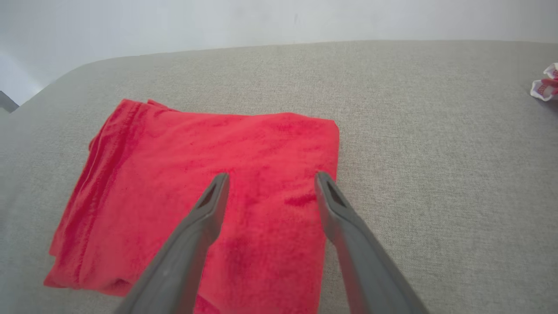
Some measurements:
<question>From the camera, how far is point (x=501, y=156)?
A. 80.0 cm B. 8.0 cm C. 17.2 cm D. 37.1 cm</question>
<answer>C</answer>
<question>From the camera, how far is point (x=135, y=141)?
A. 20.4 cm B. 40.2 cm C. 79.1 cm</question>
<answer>A</answer>
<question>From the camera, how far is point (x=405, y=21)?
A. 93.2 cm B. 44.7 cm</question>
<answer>B</answer>
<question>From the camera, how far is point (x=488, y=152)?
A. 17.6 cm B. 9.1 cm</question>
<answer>A</answer>
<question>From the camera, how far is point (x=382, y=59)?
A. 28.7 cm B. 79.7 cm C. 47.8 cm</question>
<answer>A</answer>
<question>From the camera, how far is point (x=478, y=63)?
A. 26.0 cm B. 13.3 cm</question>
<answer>A</answer>
